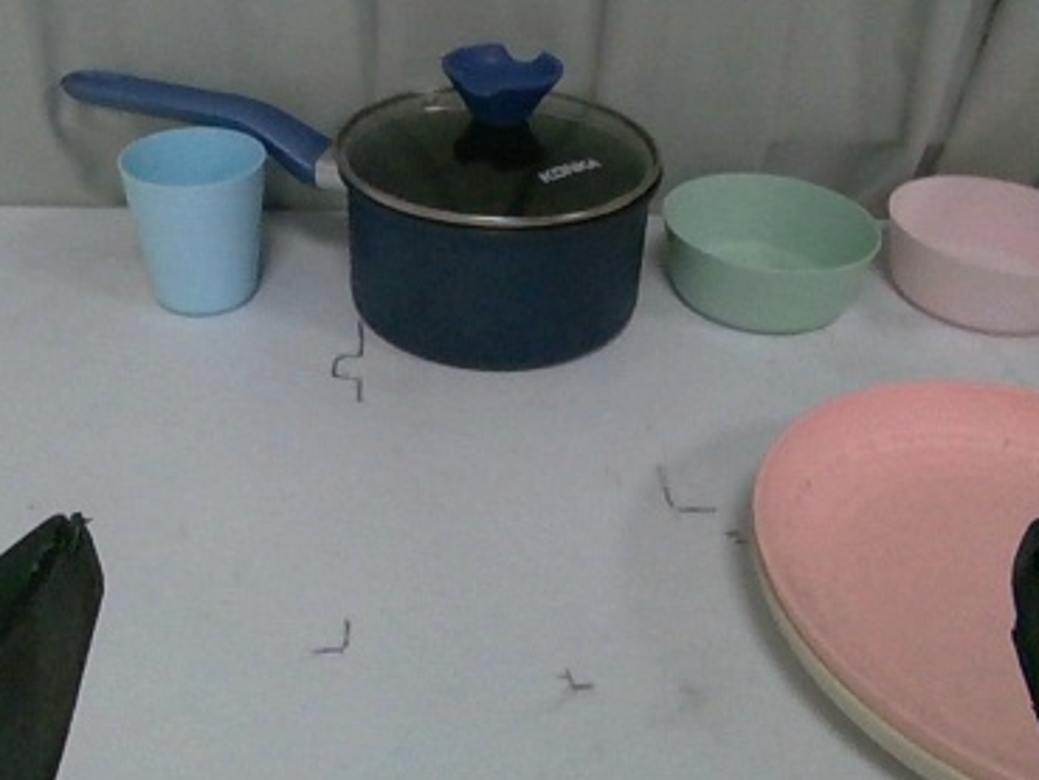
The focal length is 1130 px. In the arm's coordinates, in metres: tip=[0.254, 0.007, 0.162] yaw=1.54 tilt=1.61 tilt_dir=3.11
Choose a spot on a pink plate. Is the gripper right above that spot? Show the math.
Pink plate: at (896, 499)
Where the gripper would land: below the image
Error right in the image ≈ 0.198 m
Error up in the image ≈ 0.301 m
Image right, in the arm's axes = (cos(yaw), sin(yaw)) = (cos(1.54), sin(1.54)) = (0.031, 1.000)
Image up, in the arm's axes = (-sin(yaw), cos(yaw)) = (-1.000, 0.031)
Move = error right × image right + error up × image up = 0.198 × (0.031, 1.000) + 0.301 × (-1.000, 0.031) = (-0.295, 0.207) m
New position = tip + move = (0.254, 0.007) + (-0.295, 0.207) = (-0.041, 0.214) m
Distance to move = √((-0.295)² + 0.207²) = 0.360 m
Lined up (within 0.02 m)? 0.360 ≥ 0.02, so no
